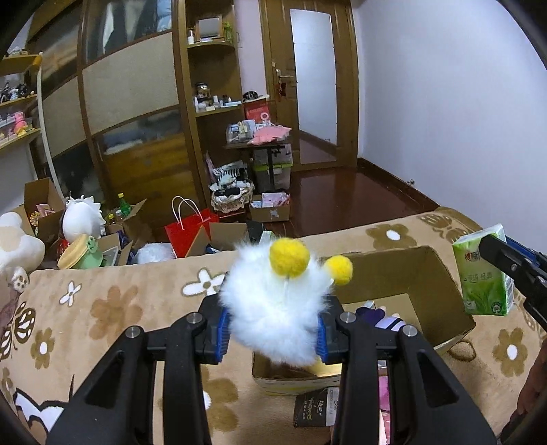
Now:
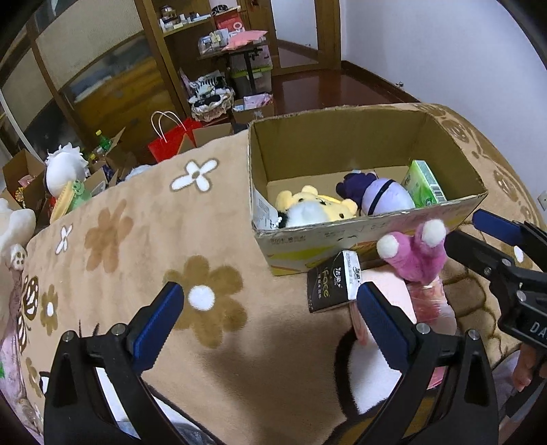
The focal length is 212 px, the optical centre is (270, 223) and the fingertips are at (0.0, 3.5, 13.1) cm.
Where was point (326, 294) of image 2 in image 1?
[309, 417]
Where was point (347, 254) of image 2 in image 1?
[330, 391]
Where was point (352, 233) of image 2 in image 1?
[336, 379]
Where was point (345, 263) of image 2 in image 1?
[327, 397]
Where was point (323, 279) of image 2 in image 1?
[308, 405]
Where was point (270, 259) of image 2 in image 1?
[265, 388]
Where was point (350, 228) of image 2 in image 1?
[335, 378]
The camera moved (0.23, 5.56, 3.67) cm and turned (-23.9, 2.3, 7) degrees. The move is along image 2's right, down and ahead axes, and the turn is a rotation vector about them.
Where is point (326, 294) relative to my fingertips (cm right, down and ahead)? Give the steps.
Same point in image 1: (309, 417)
Lens distortion: too large to triangulate
Depth ~ 18.3 cm
Right of the camera ~ 5.1 cm
Down from the camera ~ 6.5 cm
From the fingertips = (right, down, depth) - fingertips = (5.1, 6.5, 18.3) - (0.0, 3.5, 13.1) = (5.1, 3.0, 5.2) cm
Is that point where the fingertips would close? no
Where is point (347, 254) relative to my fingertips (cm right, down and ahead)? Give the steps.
Same point in image 1: (330, 391)
Lens distortion: too large to triangulate
Depth ~ 17.8 cm
Right of the camera ~ 6.8 cm
Down from the camera ~ 2.8 cm
From the fingertips = (right, down, depth) - fingertips = (6.8, 2.8, 17.8) - (0.0, 3.5, 13.1) = (6.8, -0.7, 4.7) cm
Is that point where the fingertips would close? no
